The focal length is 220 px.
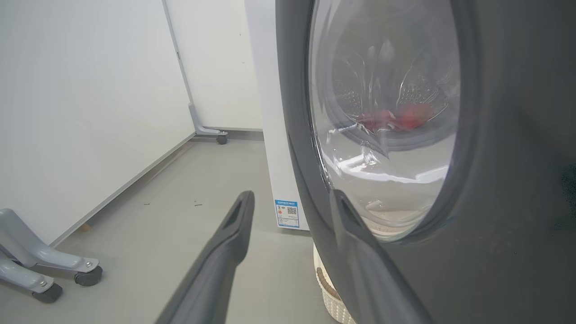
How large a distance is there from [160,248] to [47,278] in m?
0.286

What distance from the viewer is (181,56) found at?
995mm

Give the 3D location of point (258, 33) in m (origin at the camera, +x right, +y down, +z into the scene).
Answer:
(-0.046, -0.216, 0.376)

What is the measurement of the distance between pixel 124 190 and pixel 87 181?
0.548 feet

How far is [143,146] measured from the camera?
91.1 cm

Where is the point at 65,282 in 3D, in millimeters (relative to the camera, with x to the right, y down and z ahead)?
(-590, 333, 563)

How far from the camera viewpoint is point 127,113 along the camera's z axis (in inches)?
32.43

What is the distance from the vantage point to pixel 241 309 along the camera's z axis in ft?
1.557

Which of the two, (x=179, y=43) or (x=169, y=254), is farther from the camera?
(x=179, y=43)

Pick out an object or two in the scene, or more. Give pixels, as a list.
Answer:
- door [494, 180]

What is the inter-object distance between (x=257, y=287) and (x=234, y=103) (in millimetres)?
804

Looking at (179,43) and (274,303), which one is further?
(179,43)

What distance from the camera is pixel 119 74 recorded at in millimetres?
777

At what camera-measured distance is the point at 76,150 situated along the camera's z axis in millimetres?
681

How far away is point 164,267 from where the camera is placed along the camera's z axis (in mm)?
578

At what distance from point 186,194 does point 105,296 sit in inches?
15.02

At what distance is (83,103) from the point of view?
26.81 inches
